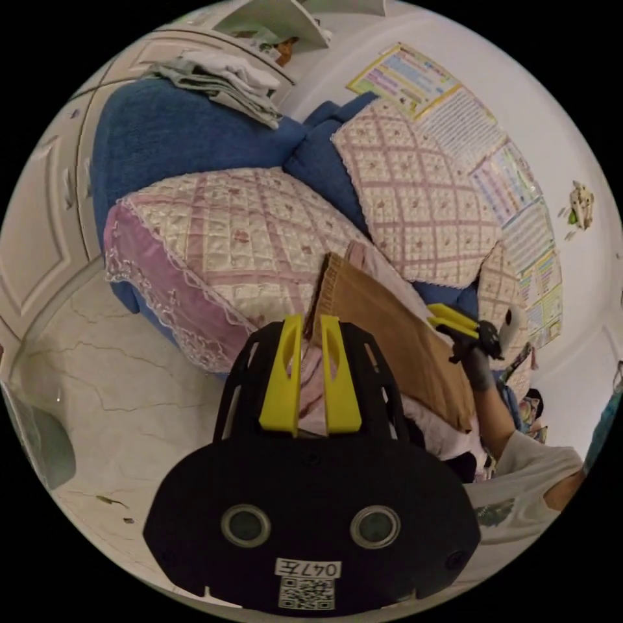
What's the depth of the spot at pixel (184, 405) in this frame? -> 92.9 centimetres.
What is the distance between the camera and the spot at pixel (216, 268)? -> 44.4 centimetres.
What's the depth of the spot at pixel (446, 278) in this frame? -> 127.2 centimetres.
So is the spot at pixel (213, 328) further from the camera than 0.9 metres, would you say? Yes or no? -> No.
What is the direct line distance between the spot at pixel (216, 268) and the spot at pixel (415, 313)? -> 115.8 centimetres.
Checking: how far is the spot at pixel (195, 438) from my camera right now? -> 88.8 centimetres.
